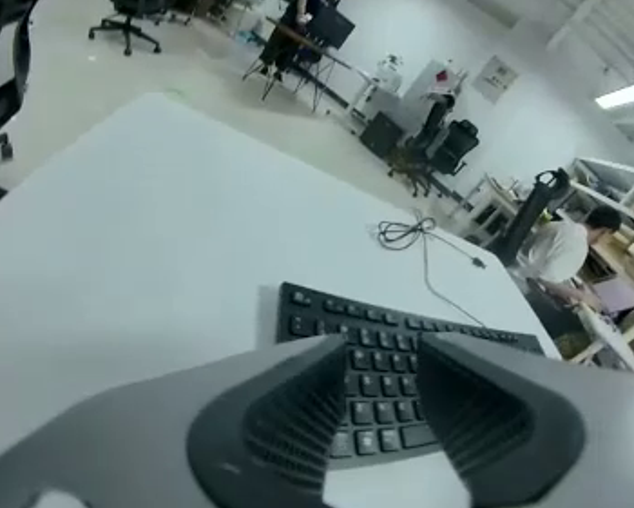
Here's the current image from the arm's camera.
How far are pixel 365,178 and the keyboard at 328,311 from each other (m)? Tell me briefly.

From pixel 365,178 to the keyboard at 328,311 it is 2.40 m.

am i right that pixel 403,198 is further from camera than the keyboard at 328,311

Yes.

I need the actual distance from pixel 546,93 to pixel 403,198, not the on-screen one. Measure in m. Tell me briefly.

Measured in 3D, the distance from pixel 546,93 to pixel 403,198 is 2.74 m.

